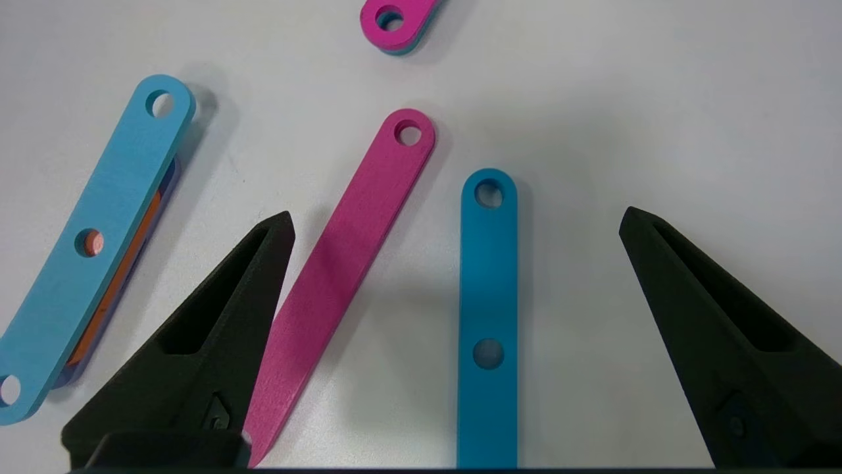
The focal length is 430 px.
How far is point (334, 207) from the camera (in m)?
0.147
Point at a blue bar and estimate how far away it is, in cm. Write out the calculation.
Position in the image: (489, 316)
Opposite edges: (458, 318), (517, 318)
Span in the image = 517 - 458 = 59 px
Real span ≈ 1.9 cm
Depth = focal length × real span / span in the image = 430 × 1.9 / 59 = 13.8 cm
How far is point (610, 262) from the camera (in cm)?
14.2
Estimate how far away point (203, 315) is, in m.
0.090
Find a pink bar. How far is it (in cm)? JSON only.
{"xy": [348, 263], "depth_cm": 13.9}
